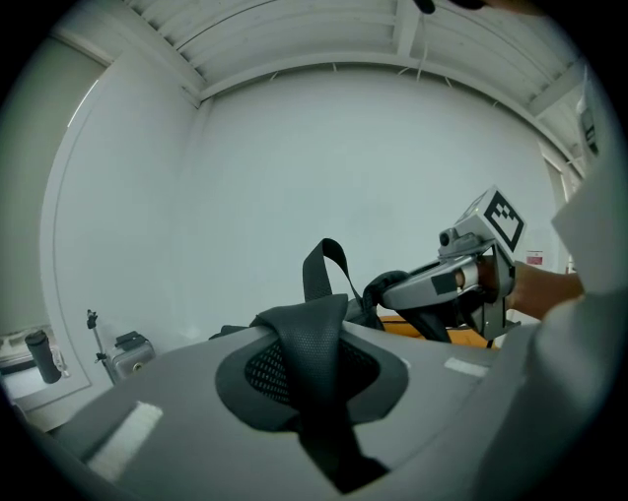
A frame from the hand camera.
(1) distance camera the point at (x=286, y=128)
A: 0.94 m B: 2.06 m C: 1.39 m
Solution: A
(2) How far away from the viewer does the point at (x=356, y=229) sit?
A: 0.87 m B: 1.88 m C: 0.41 m
Solution: A
(3) Which is closer to where the photo was taken from, the point at (x=392, y=251) or the point at (x=252, y=174)?
A: the point at (x=252, y=174) B: the point at (x=392, y=251)
Solution: B
(4) Give me the range from the camera to the point at (x=199, y=253).
A: 1.05 m B: 0.57 m
Solution: A
(5) Tell me the distance from the viewpoint to the point at (x=333, y=182).
A: 0.89 m B: 1.54 m C: 2.65 m D: 0.52 m
Solution: A
(6) How distant is the point at (x=333, y=182) from the point at (x=356, y=229)?
A: 0.71 m B: 0.34 m C: 0.49 m
Solution: B
